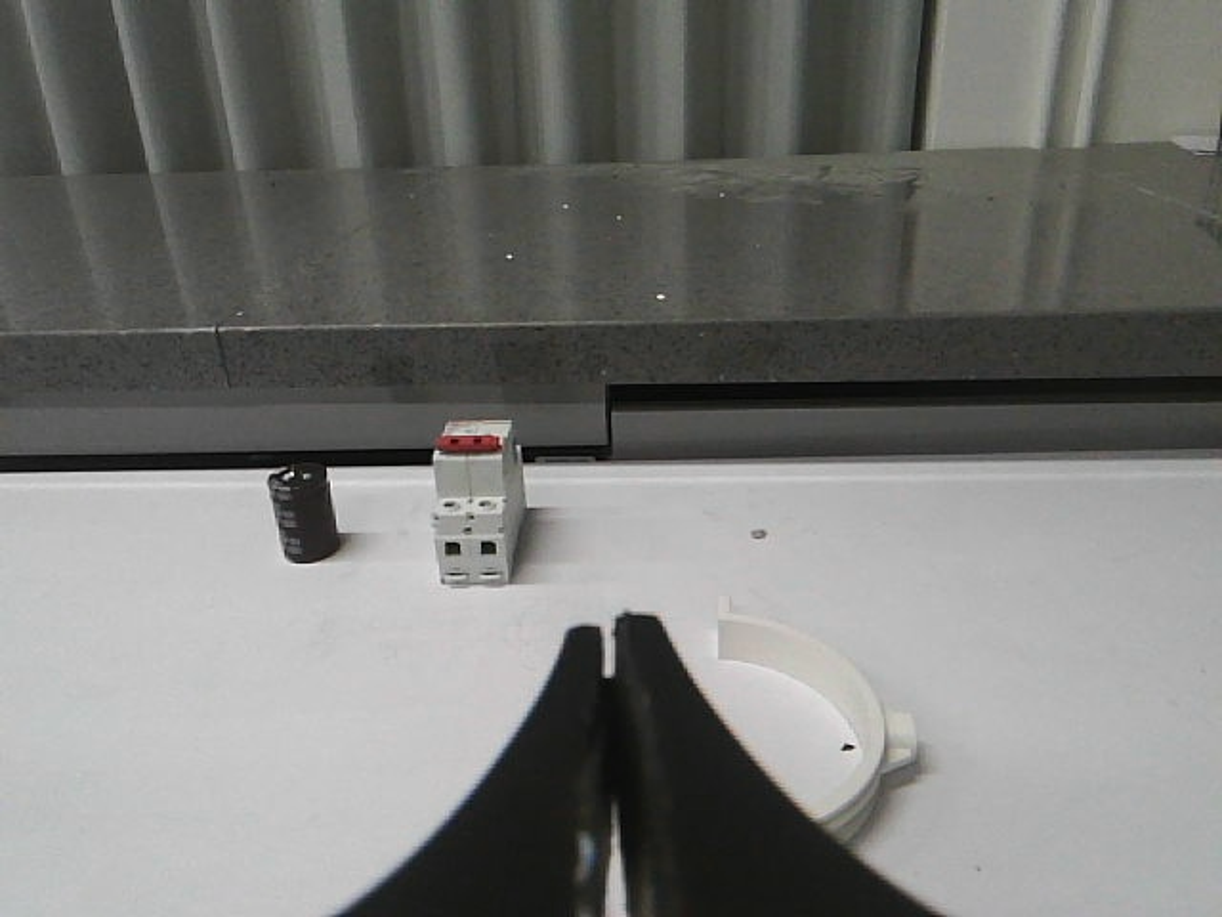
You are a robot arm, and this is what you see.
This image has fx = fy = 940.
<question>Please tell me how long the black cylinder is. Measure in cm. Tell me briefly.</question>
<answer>In real life, the black cylinder is about 5.2 cm long.</answer>
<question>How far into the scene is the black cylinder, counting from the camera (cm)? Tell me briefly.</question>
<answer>In this image, the depth of the black cylinder is roughly 48.8 cm.</answer>
